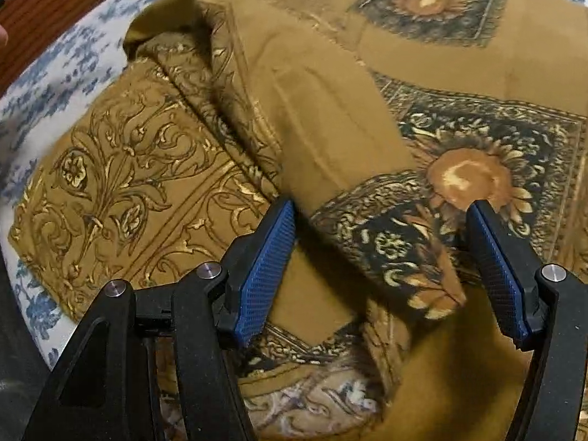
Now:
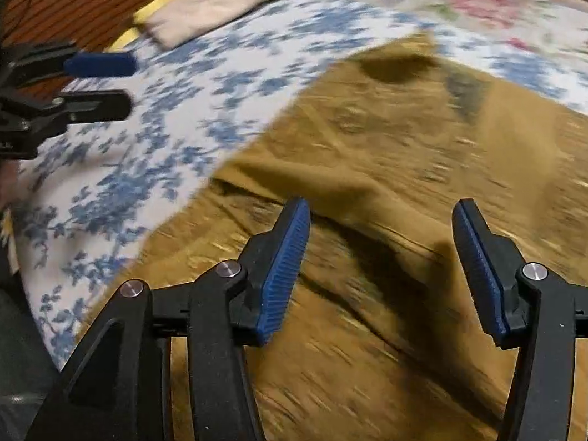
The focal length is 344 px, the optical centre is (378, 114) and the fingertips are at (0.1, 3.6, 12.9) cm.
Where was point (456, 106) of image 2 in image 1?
[475, 5]
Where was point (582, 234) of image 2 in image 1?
out of view
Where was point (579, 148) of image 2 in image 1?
out of view
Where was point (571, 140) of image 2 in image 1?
out of view
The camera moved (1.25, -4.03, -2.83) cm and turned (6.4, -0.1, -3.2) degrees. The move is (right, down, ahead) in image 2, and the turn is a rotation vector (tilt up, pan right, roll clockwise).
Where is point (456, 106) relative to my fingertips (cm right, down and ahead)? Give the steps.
Match in image 1: (475, 5)
Lens distortion: too large to triangulate
Depth by eye ≈ 25.6 cm
Right of the camera = (x - centre x) × depth / focal length = (456 - 378) × 25.6 / 344 = 5.8 cm
Down from the camera = (y - centre y) × depth / focal length = (106 - 114) × 25.6 / 344 = -0.6 cm
From the fingertips = (right, down, depth) - fingertips = (5.8, -0.6, 25.6) - (0.1, 3.6, 12.9) = (5.7, -4.2, 12.7) cm
Would closing now pinch that exact spot? no
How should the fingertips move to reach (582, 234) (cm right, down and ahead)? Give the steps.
Match in image 1: out of view, so can't triangulate
Depth by eye ≈ 15.8 cm
Right of the camera ≈ 11.3 cm
Down from the camera ≈ 6.7 cm
From the fingertips = (right, down, depth) - fingertips = (11.3, 6.7, 15.8) - (0.1, 3.6, 12.9) = (11.2, 3.1, 2.9) cm
Would closing now pinch that exact spot? no
